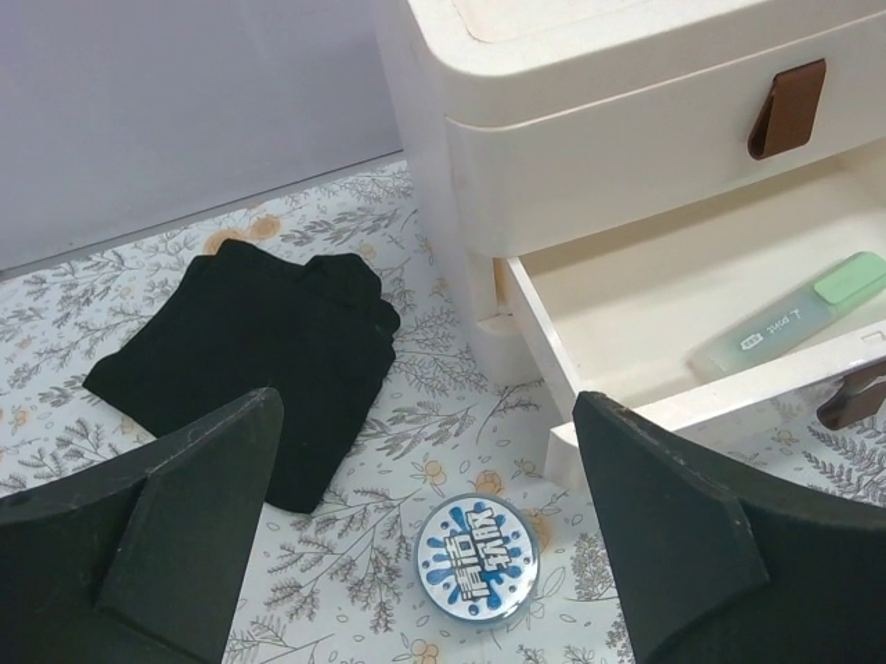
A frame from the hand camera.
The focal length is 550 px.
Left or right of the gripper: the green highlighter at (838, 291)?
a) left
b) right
b)
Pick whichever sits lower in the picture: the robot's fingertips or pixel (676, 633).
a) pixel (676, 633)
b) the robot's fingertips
a)
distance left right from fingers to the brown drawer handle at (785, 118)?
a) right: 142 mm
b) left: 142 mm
a)
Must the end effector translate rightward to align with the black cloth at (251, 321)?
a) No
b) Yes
a)
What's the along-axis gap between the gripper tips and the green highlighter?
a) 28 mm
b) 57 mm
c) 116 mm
c)
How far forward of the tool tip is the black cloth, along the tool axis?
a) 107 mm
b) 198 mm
b)
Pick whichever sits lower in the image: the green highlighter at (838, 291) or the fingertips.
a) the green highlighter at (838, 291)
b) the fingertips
b)
